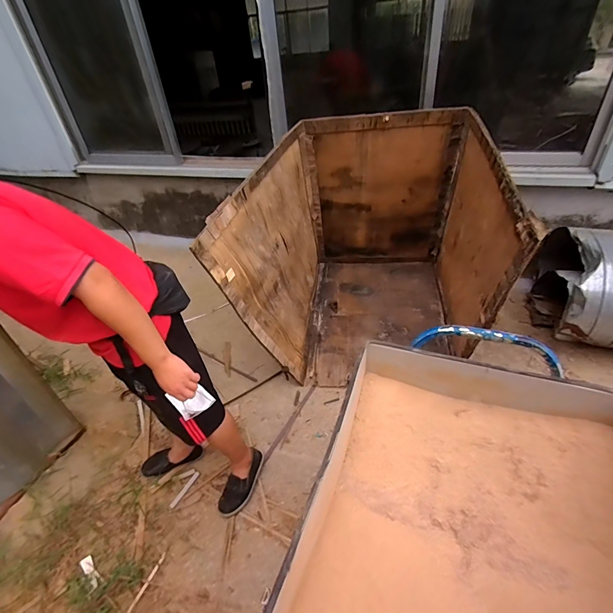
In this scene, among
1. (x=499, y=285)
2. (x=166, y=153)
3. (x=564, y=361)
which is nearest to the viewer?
(x=499, y=285)

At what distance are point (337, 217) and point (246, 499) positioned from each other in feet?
4.907

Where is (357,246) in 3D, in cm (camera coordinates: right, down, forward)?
(31.3, -37.2, 214.2)

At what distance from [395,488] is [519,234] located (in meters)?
0.810

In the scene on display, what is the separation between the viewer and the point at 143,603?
1138 mm

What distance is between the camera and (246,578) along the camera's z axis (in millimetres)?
1200

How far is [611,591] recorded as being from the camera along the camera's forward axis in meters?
0.659

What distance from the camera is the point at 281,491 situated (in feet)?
4.554

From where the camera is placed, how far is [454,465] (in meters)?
0.862

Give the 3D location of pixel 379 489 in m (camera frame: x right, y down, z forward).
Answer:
(0.177, 0.446, 0.848)

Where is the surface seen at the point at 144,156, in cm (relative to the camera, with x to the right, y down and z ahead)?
(-116.5, -107.9, 251.1)

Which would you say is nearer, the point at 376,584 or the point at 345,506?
the point at 376,584

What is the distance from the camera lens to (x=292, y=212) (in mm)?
1767

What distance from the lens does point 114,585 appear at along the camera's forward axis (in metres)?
1.163

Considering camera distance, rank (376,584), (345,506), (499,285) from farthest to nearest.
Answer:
(499,285), (345,506), (376,584)

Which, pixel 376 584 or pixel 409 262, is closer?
pixel 376 584

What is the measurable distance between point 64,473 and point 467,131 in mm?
2275

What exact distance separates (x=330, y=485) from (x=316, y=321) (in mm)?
1183

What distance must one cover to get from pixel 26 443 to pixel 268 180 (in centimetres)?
140.2

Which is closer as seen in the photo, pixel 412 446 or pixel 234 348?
pixel 412 446

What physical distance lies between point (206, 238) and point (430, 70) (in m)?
1.468

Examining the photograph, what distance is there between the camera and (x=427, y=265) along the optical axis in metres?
2.129

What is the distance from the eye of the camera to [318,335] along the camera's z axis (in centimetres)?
192.5
